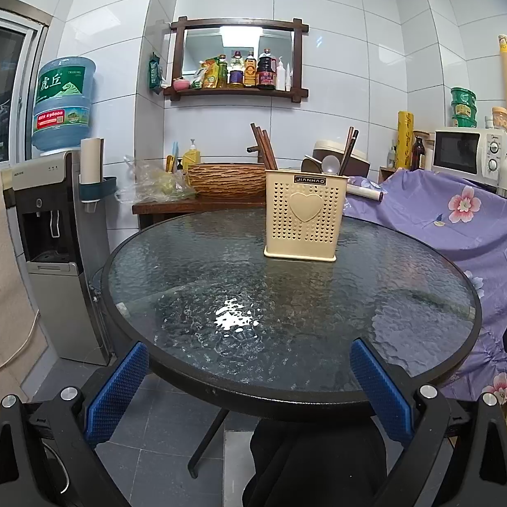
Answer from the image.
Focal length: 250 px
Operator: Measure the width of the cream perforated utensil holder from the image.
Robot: 129 mm.
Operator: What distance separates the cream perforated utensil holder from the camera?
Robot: 406 mm.
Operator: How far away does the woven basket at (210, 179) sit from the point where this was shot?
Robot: 946 mm.
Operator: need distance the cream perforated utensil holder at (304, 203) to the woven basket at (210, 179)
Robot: 640 mm.
